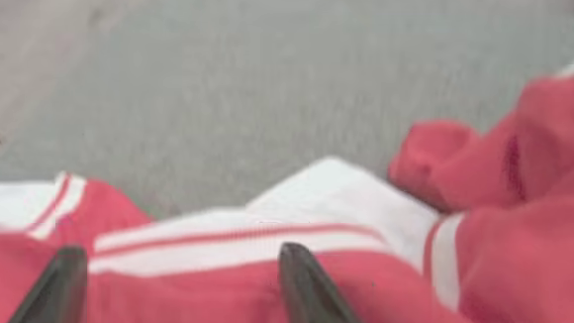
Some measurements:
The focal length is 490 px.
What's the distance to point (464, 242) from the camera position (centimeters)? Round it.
Approx. 13 cm.
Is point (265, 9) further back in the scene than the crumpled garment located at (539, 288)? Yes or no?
Yes.
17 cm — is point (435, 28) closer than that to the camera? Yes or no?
No.
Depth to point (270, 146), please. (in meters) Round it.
Approx. 0.21 m.
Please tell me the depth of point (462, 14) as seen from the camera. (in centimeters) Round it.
Approx. 27 cm.
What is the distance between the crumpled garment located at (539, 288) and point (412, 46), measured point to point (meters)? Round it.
Approx. 0.16 m.
